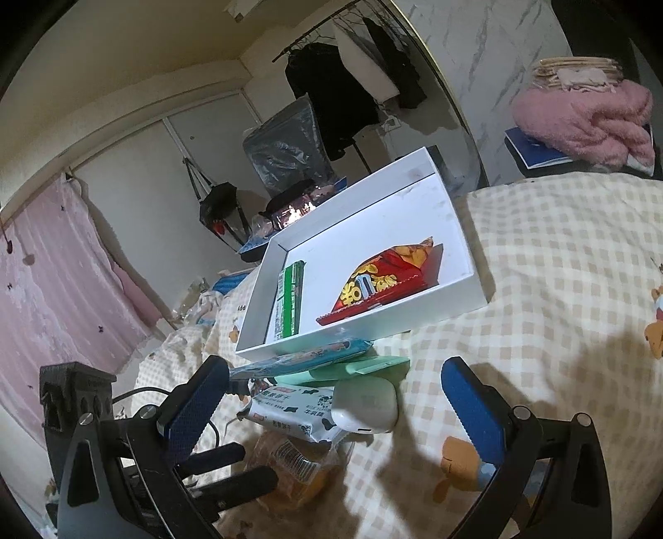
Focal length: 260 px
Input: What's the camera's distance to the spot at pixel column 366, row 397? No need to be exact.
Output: 15 centimetres.
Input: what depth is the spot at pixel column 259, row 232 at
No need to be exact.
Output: 96 centimetres.
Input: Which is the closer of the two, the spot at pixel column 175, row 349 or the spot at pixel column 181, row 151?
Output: The spot at pixel column 175, row 349.
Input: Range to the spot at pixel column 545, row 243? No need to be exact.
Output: 13 centimetres.
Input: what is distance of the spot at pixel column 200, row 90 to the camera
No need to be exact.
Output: 127 centimetres.
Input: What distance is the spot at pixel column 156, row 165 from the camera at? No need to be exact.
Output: 124 centimetres.
